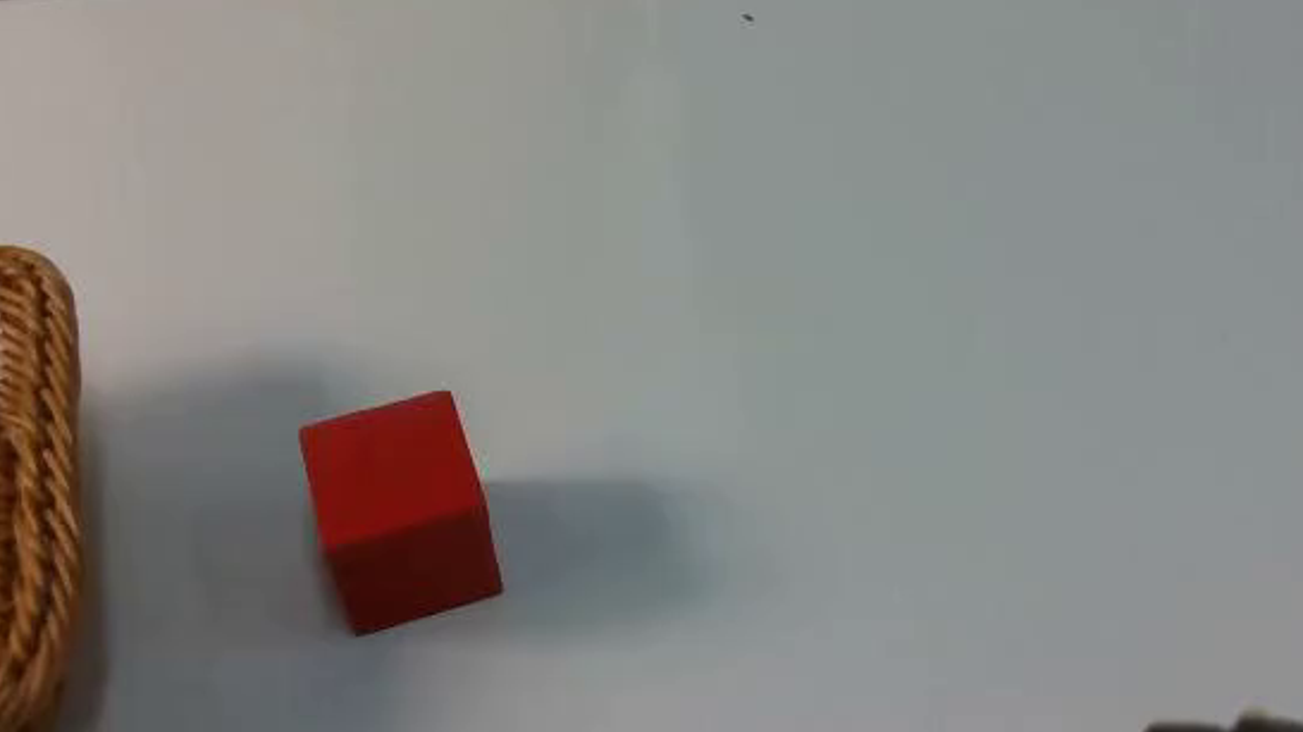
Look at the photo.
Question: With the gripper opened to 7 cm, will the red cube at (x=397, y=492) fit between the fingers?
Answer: yes

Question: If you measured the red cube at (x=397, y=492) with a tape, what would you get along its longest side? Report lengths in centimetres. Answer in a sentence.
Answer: The actual length of the red cube at (x=397, y=492) is close to 6.7 cm.

